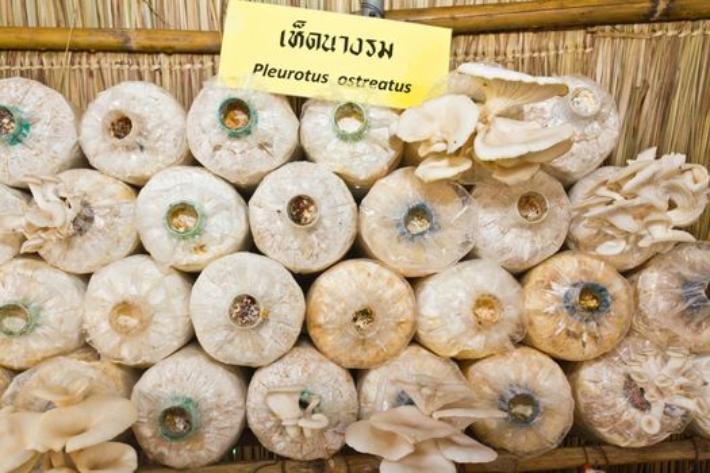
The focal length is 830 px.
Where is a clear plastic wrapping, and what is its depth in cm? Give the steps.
Location: (636, 393)
Edges: (575, 400), (702, 384)
Apparent span = sqrt((702 - 575)^2 + (400 - 384)^2) = 128 px
Real span ≈ 12.0 cm
Distance from the camera = focal length * real span / apparent span = 830 * 12.0 / 128 = 77.8 cm
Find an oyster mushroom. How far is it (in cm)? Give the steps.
Location: (486, 126)
Edges: (399, 135), (568, 125)
Apparent span = sqrt((568 - 399)^2 + (135 - 125)^2) = 169 px
Real span ≈ 14.8 cm
Distance from the camera = focal length * real span / apparent span = 830 * 14.8 / 169 = 72.7 cm
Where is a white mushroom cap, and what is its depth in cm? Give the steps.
Location: (507, 87)
Edges: (456, 69), (565, 93)
Apparent span = sqrt((565 - 456)^2 + (93 - 69)^2) = 112 px
Real span ≈ 9.7 cm
Distance from the camera = focal length * real span / apparent span = 830 * 9.7 / 112 = 71.9 cm
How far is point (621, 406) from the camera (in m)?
0.773
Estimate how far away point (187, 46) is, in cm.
79.3
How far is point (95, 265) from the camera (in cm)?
75.5
